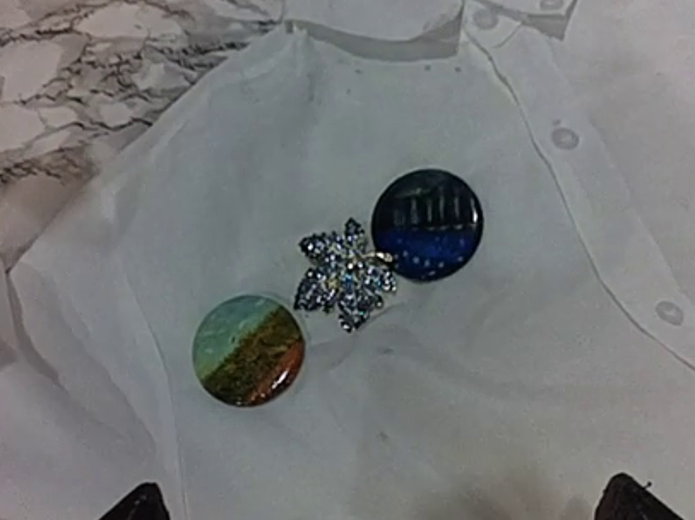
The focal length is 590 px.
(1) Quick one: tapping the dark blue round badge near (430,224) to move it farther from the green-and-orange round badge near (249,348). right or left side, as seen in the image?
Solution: left
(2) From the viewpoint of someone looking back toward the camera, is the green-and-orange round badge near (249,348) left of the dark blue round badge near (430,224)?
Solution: no
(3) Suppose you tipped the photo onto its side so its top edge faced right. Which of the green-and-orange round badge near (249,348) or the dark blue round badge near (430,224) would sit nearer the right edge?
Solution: the dark blue round badge
